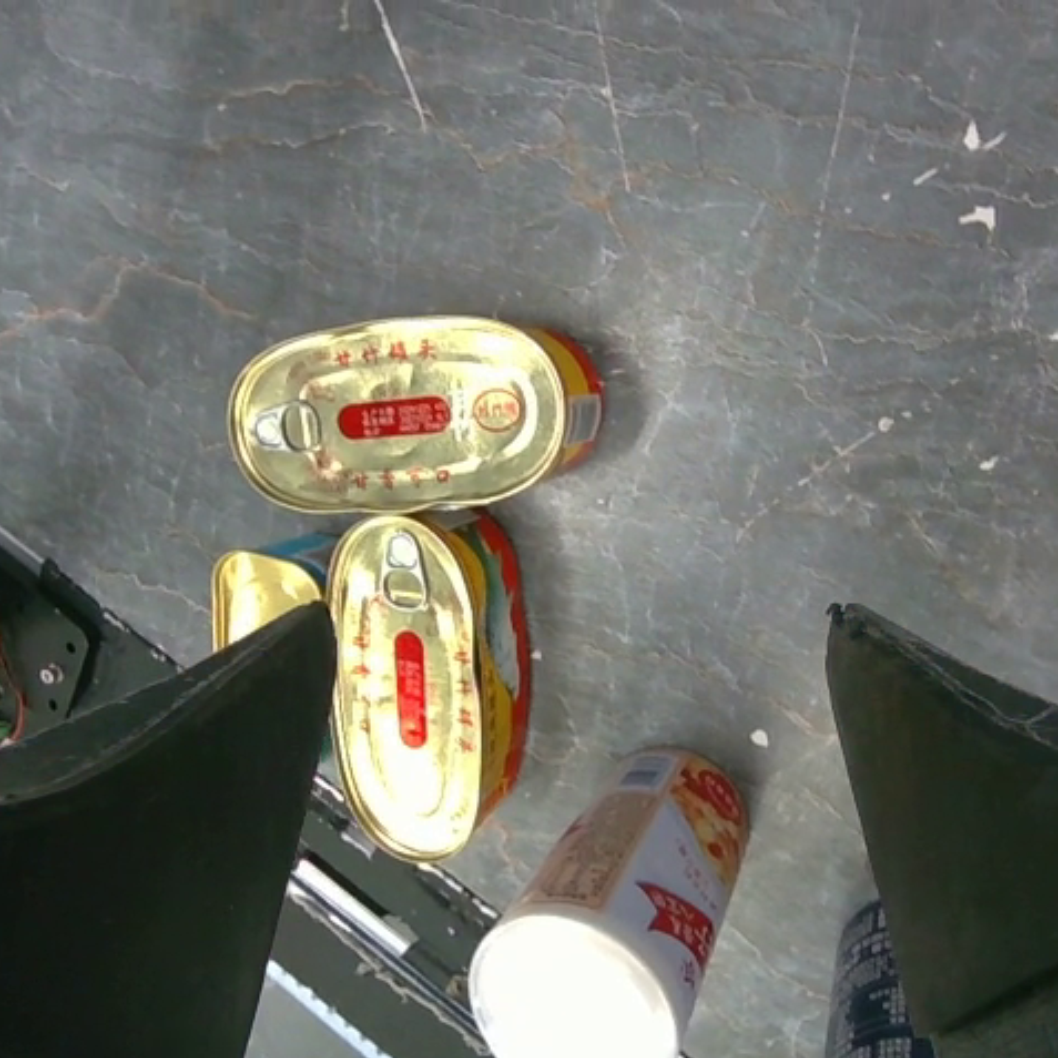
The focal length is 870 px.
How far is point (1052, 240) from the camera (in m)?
0.275
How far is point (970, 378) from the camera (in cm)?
29.1
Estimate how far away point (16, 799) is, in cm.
7.1
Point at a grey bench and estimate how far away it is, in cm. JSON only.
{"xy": [988, 333], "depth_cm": 28.7}
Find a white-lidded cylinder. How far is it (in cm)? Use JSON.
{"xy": [599, 919], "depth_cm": 24.8}
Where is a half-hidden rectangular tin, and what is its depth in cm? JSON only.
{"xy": [262, 595], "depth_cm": 35.3}
